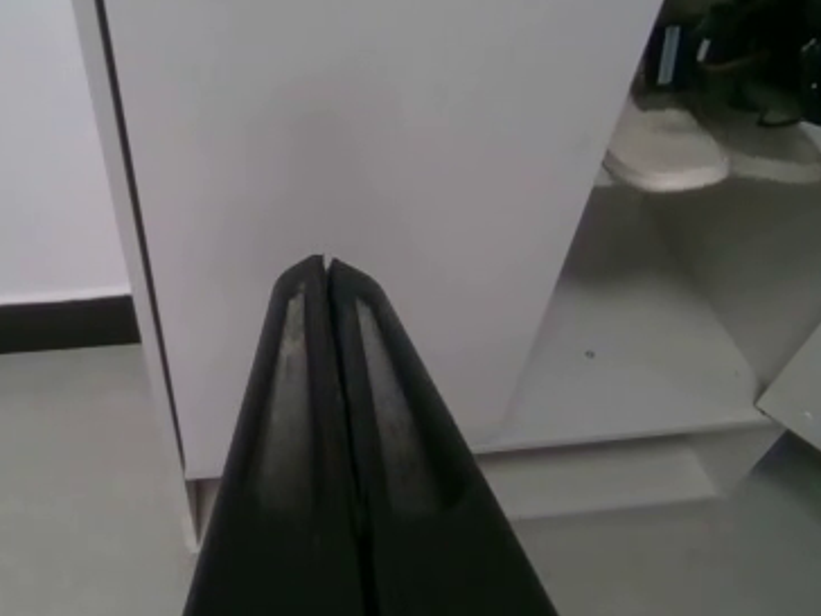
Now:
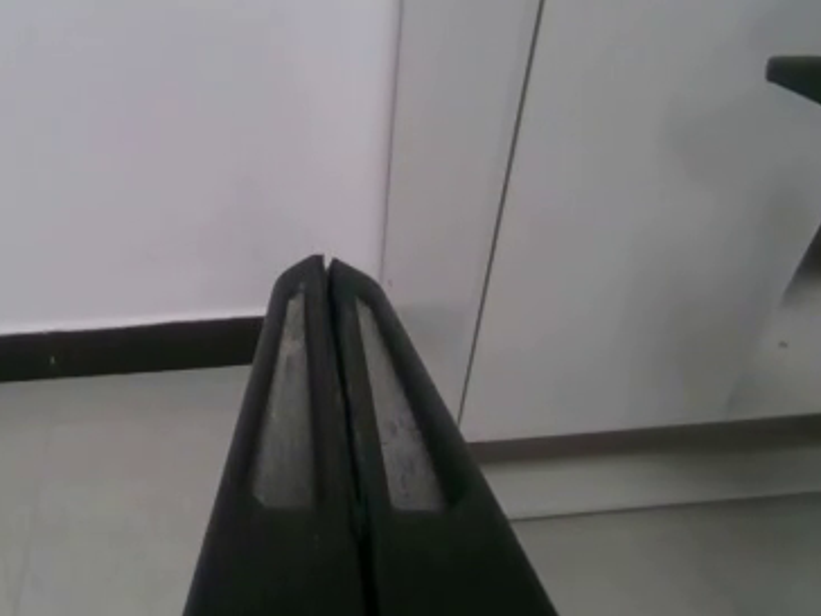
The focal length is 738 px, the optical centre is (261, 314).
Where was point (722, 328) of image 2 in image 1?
[466, 358]
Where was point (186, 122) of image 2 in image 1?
out of view
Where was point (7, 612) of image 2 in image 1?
out of view
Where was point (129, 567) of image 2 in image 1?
out of view
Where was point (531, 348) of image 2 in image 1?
[224, 383]
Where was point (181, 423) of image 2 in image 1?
out of view
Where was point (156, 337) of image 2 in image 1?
out of view
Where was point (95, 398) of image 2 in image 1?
out of view
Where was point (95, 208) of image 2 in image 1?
out of view
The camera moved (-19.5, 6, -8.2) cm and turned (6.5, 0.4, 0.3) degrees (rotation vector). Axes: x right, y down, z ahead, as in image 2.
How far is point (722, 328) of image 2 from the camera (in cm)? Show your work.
Same point in image 1: (466, 358)
Lens distortion: too large to triangulate
Depth ~ 48.0 cm
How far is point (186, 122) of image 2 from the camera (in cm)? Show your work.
Same point in image 1: out of view, so can't triangulate
Depth ~ 57.8 cm
